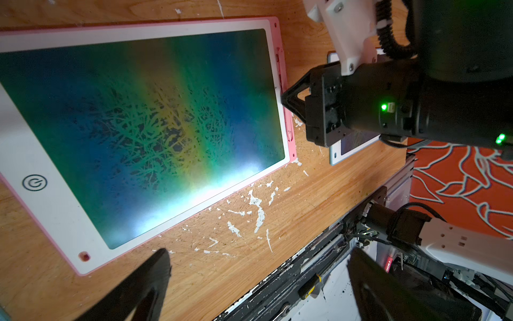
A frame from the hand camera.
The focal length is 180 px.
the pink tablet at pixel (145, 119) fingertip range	16.0 cm
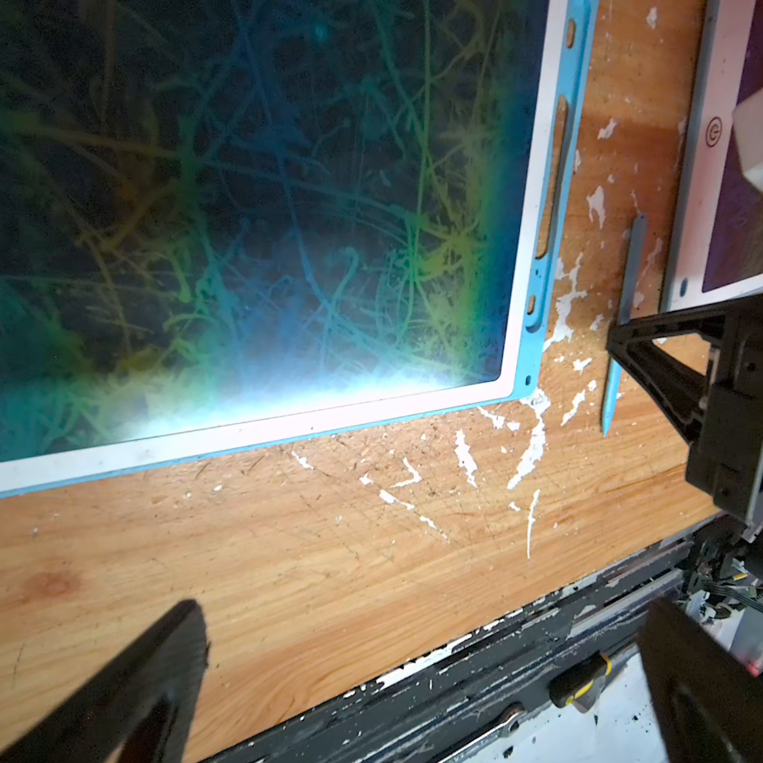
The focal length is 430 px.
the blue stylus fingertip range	21.0 cm
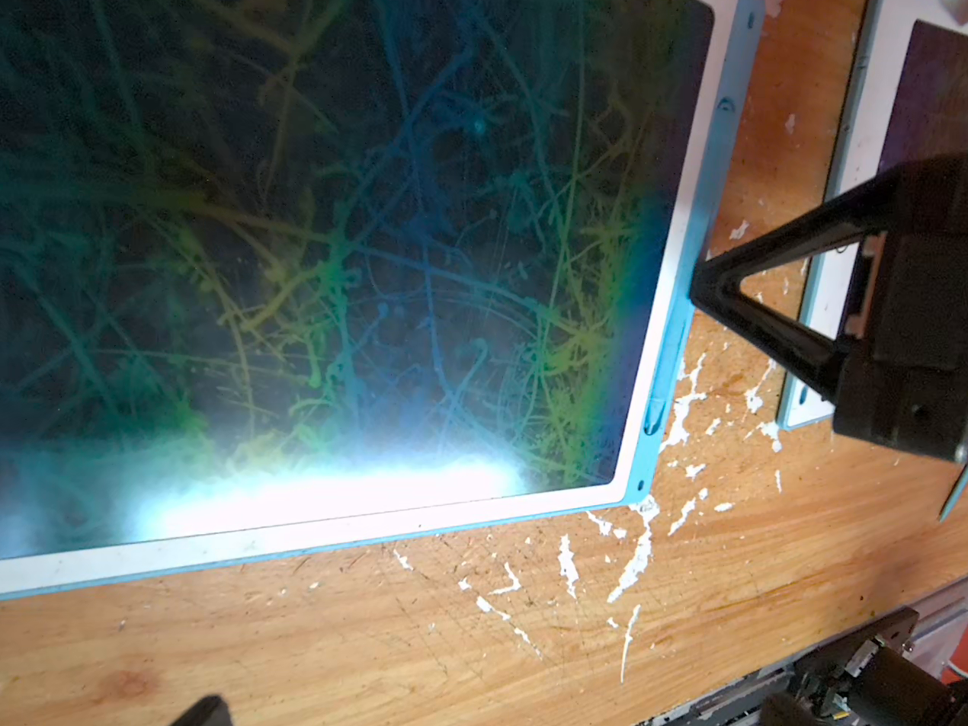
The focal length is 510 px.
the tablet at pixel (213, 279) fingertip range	11.8 cm
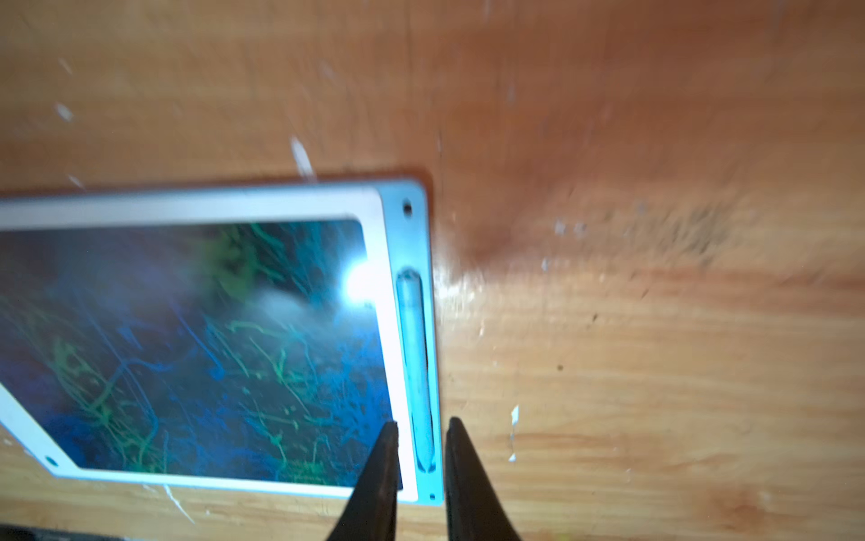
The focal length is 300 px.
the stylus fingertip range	5.0 cm
